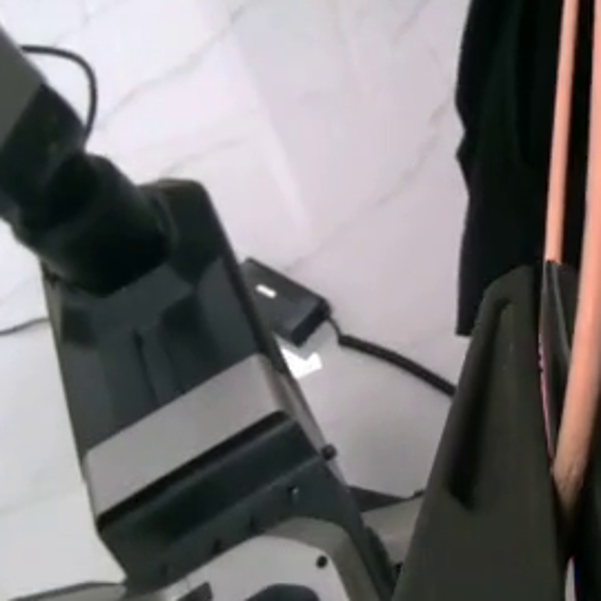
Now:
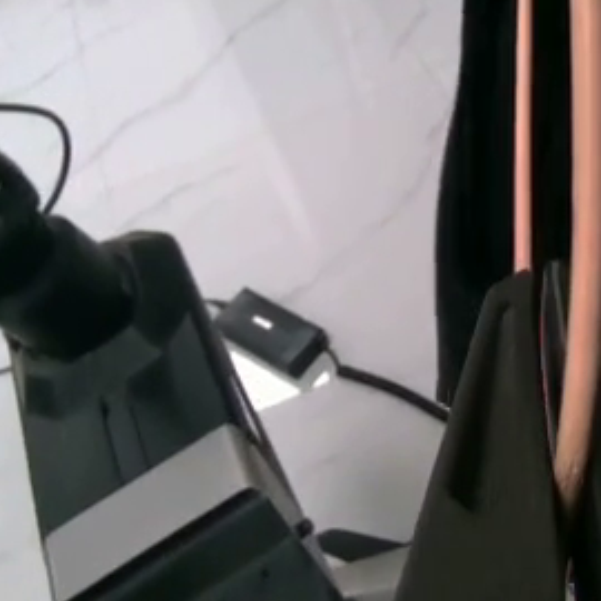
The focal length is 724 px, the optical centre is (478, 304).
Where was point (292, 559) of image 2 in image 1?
[319, 477]
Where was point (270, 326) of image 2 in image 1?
[273, 294]
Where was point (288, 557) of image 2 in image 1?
[314, 475]
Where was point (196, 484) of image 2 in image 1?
[229, 406]
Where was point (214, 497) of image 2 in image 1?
[245, 419]
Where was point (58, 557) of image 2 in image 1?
[98, 471]
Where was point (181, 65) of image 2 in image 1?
[186, 39]
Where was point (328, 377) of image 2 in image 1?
[330, 346]
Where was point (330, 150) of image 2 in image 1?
[334, 126]
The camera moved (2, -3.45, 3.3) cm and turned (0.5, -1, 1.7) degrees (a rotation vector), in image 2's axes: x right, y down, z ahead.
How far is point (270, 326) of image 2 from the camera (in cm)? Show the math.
Match in image 1: (273, 294)
Lens distortion: small
Corrected for the turn = (273, 294) rotated by (-0.5, 1, -1.7) degrees = (286, 306)
Parallax in y = 306 − 326 = -20 px
Pixels from centre = 306 − 304 = 2 px
Depth = (focal length × move down − pixels from centre × move ahead) / parallax = (724 × (-3.45) − 2 × 3.3) / (-20) = (-2497.8 − 6.6) / (-20) = -2504.4 / (-20) = 125.2 cm
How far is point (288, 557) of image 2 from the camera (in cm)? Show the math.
Match in image 1: (314, 475)
Lens distortion: small
Corrected for the turn = (314, 475) rotated by (-0.5, 1, -1.7) degrees = (332, 486)
Parallax in y = 486 − 557 = -71 px
Pixels from centre = 486 − 304 = 182 px
Depth = (focal length × move down − pixels from centre × move ahead) / parallax = (724 × (-3.45) − 182 × 3.3) / (-71) = (-2497.8 − 600.6) / (-71) = -3098.4 / (-71) = 43.6 cm
